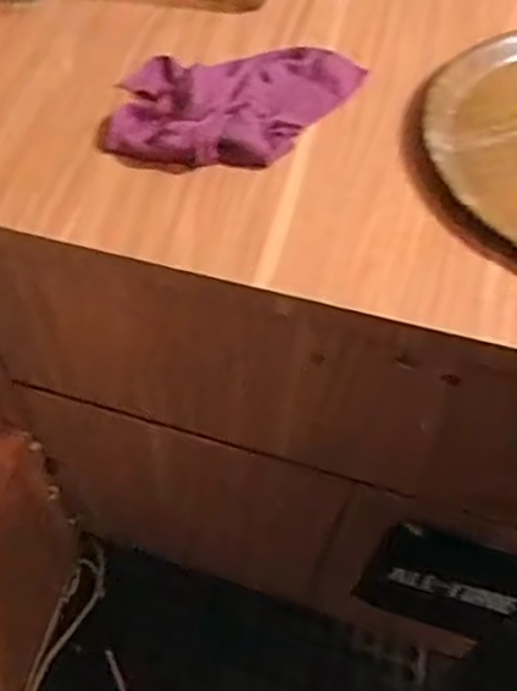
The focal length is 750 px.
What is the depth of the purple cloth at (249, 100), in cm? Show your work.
Endpoints: (106, 118), (346, 101)
Physical size ≈ 21.4 cm
Size in pixels = √((346 − 106)² + (118 − 101)²) = 241 px
Distance from the camera = focal length × physical size / size in pixels = 750 × 21.4 / 241 = 66.6 cm
